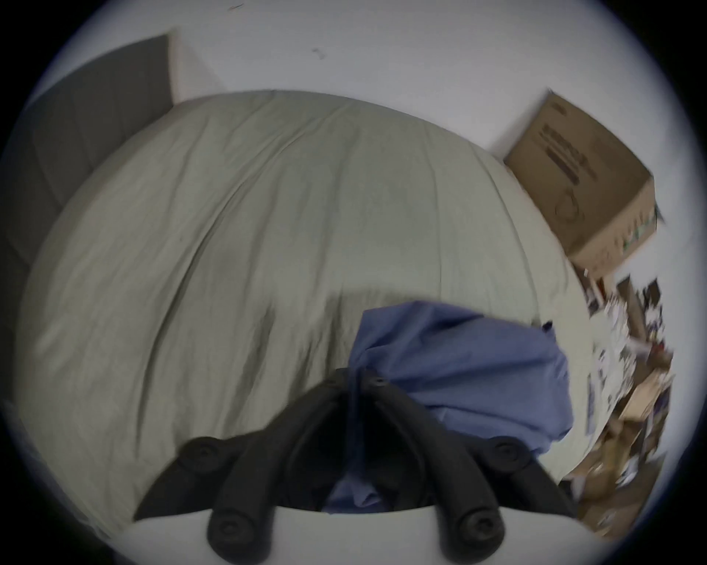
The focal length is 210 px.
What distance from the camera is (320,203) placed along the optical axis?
0.754 feet

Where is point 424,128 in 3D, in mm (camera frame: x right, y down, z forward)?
(228, -499, 529)

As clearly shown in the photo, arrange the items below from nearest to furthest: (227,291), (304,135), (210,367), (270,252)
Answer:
(210,367), (227,291), (270,252), (304,135)

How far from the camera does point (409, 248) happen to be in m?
0.231

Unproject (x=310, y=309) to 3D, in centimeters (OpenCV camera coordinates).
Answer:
(-3.6, 2.2, 16.9)

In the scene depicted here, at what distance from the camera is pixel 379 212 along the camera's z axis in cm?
24.7

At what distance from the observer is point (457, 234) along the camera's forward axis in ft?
0.894

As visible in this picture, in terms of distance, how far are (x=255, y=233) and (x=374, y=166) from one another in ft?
0.719

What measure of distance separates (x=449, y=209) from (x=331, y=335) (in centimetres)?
27.1

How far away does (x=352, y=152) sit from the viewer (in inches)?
12.20

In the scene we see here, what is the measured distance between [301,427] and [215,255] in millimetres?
171

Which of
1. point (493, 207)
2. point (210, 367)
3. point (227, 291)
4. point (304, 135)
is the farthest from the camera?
point (493, 207)

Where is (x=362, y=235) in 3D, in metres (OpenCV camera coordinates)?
(0.010, -0.052, 0.222)

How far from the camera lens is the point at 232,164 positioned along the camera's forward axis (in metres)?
0.232

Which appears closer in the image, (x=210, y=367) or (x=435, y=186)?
(x=210, y=367)

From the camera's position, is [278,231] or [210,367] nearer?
[210,367]

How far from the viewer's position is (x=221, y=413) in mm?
113

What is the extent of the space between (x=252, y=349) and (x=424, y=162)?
1.438 ft

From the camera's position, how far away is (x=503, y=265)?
0.277 meters

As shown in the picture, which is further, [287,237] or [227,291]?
[287,237]

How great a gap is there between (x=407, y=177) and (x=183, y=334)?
0.363 metres

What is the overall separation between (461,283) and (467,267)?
0.108 ft

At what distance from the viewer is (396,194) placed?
0.909 ft
